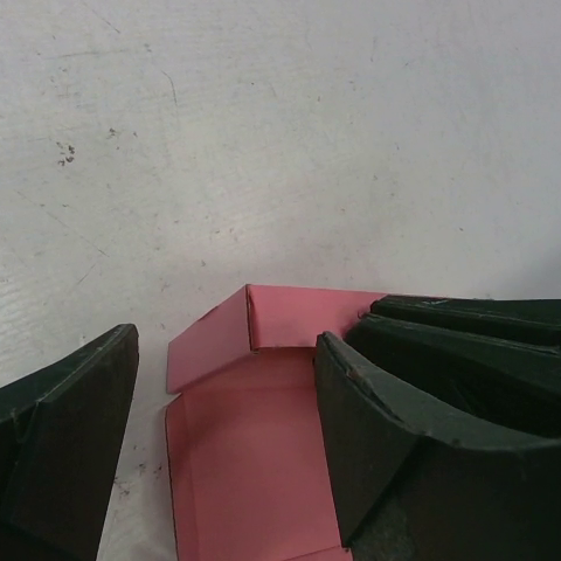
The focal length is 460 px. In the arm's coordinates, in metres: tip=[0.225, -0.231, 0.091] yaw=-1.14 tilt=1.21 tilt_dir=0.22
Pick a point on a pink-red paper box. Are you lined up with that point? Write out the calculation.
Pink-red paper box: at (248, 468)
Spot straight below the gripper: (150, 360)
Offset right in the image ≈ 0.050 m
Offset up in the image ≈ -0.048 m
Image right, in the arm's axes = (cos(yaw), sin(yaw)) = (cos(-1.14), sin(-1.14)) = (0.418, -0.909)
Image up, in the arm's axes = (-sin(yaw), cos(yaw)) = (0.909, 0.418)
Move = offset right × image right + offset up × image up = 0.050 × (0.418, -0.909) + (-0.048) × (0.909, 0.418) = (-0.023, -0.066) m
Target = tip + move = (0.225, -0.231) + (-0.023, -0.066) = (0.202, -0.297) m
Length of the move = √((-0.023)² + (-0.066)²) = 0.070 m
Lined up (within 0.02 m)? 0.070 ≥ 0.02, so no
